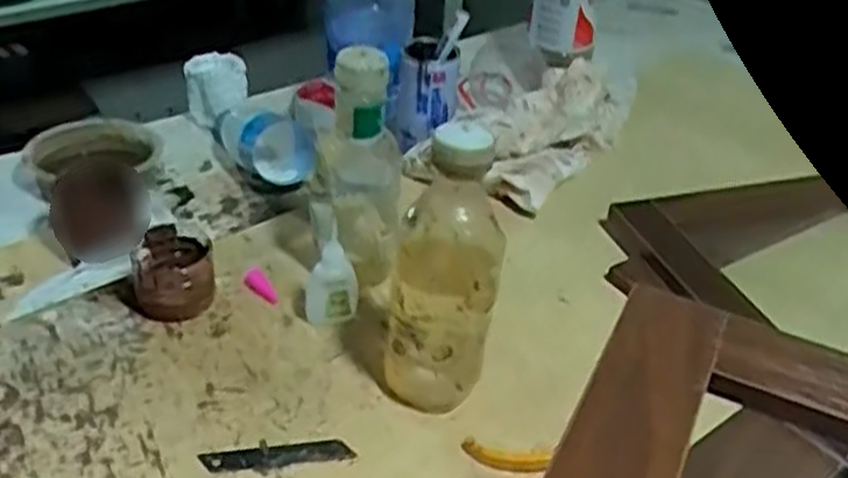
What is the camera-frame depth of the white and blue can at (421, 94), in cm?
95.9
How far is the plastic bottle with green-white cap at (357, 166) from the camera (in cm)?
70.4
